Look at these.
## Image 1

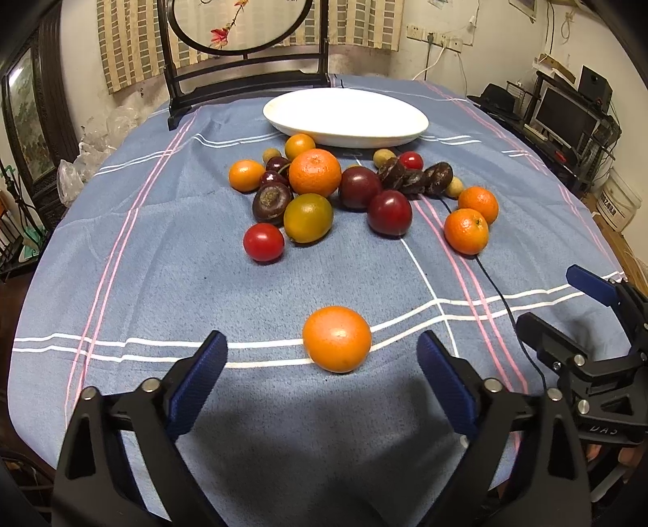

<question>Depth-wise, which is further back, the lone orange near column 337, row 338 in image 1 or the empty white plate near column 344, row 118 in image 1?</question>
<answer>The more distant is the empty white plate.</answer>
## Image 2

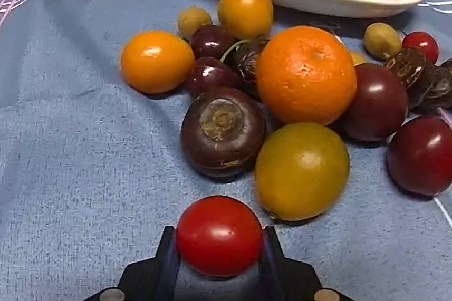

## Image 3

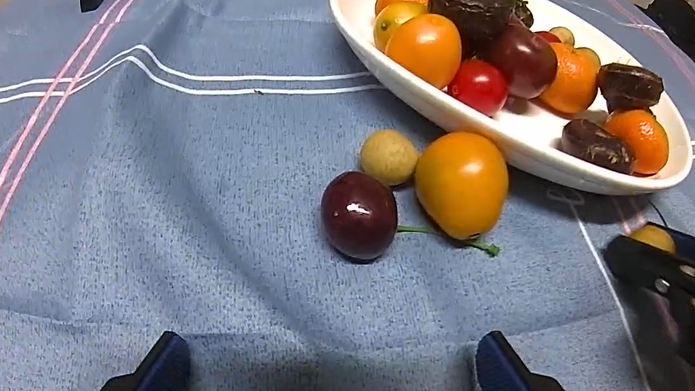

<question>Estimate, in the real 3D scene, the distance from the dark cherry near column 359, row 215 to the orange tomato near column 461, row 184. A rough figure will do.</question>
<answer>Approximately 4 centimeters.</answer>
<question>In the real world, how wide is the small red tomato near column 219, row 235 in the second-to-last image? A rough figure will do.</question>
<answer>About 3 centimeters.</answer>
